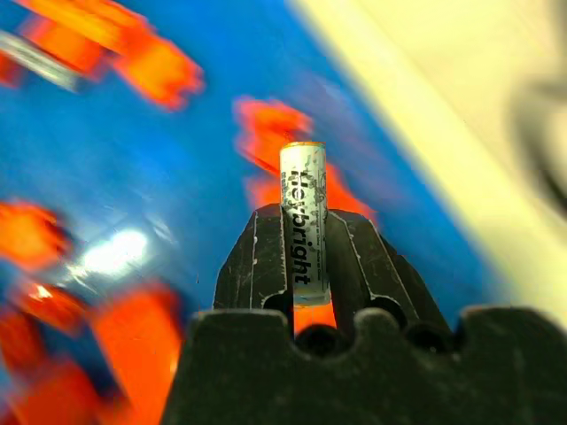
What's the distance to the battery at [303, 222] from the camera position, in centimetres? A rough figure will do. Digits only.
10
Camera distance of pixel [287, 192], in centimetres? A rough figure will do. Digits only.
10
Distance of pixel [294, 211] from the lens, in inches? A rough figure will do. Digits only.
4
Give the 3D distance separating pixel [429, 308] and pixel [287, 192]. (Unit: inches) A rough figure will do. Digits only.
2
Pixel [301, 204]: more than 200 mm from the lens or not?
no
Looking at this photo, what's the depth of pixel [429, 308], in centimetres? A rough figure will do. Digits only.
6
